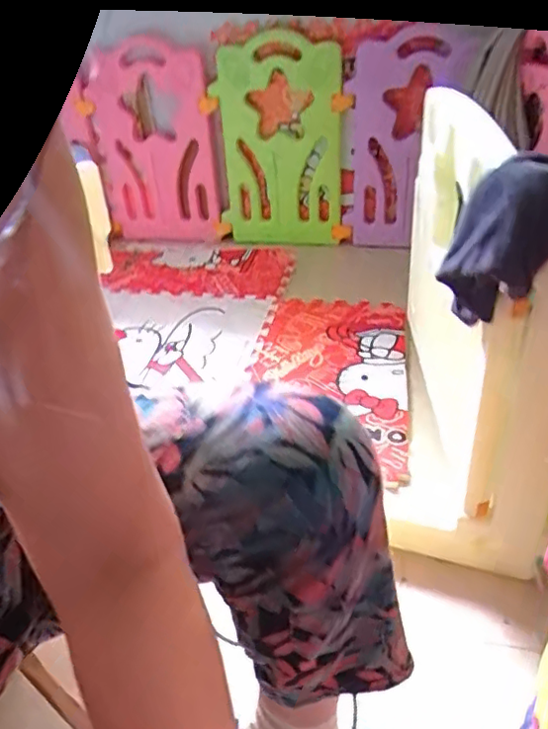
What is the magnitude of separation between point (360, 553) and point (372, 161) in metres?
1.387

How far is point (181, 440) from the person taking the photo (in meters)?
0.375

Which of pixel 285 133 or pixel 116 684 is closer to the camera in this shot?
pixel 116 684

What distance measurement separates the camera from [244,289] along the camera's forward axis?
1533mm

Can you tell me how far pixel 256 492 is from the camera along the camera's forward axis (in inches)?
13.95

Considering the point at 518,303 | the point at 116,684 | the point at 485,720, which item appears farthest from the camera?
the point at 485,720

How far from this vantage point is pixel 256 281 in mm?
1607

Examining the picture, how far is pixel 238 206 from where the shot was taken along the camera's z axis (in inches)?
70.46

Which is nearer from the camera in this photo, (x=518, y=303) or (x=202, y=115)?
(x=518, y=303)

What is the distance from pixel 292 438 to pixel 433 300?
720mm

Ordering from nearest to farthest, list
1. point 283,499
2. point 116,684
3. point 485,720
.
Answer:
point 116,684 < point 283,499 < point 485,720

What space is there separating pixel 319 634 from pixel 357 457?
15.8cm

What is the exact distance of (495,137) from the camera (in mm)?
662

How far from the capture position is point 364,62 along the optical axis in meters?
1.446

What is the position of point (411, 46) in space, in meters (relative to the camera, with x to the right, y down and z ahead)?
(0.324, -0.746, 1.378)

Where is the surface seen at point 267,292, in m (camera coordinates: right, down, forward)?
(-0.017, -0.187, 1.528)

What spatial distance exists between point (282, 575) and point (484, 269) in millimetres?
332

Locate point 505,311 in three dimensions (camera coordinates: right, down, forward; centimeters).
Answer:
(24.4, -5.6, 61.7)

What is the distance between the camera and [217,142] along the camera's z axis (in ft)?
5.678

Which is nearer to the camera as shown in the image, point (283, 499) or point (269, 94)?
point (283, 499)

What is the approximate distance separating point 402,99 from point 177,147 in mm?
702

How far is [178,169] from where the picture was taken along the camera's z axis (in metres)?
1.795

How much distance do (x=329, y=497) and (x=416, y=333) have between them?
780 millimetres
